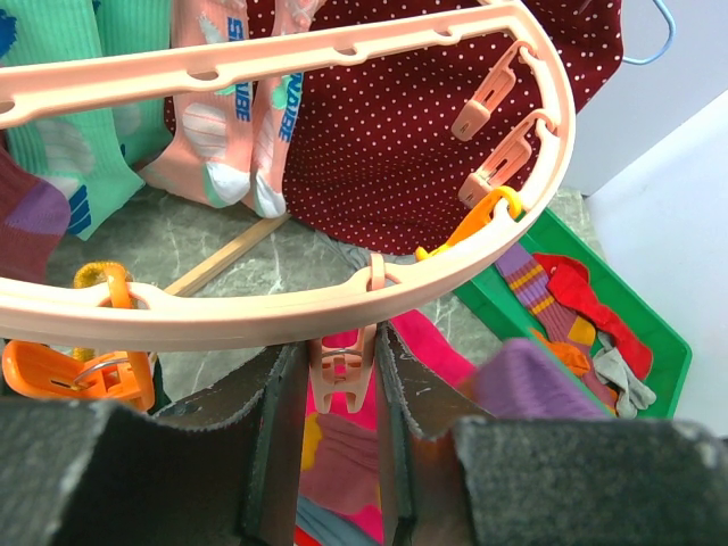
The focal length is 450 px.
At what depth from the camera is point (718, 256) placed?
0.706m

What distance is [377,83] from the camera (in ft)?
1.376

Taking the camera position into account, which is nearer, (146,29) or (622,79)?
(146,29)

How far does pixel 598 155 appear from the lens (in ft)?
2.741

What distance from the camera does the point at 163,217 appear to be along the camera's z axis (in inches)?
22.16

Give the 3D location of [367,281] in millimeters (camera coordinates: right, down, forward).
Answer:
(1, 1, 118)

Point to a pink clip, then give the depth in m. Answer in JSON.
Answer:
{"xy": [342, 369], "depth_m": 0.147}

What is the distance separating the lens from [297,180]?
1.927 feet

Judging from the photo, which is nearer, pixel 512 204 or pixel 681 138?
pixel 512 204

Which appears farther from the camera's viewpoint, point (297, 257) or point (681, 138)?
point (681, 138)

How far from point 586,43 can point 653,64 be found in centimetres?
43.8

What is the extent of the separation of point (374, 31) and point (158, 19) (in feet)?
0.785

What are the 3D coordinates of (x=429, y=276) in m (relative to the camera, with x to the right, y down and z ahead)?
(0.018, 0.000, 0.121)

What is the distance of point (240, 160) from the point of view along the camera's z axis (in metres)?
0.444

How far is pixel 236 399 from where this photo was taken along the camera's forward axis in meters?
0.080

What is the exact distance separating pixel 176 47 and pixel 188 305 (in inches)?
14.85

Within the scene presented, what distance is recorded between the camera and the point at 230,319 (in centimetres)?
9.5

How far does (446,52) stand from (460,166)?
114 millimetres
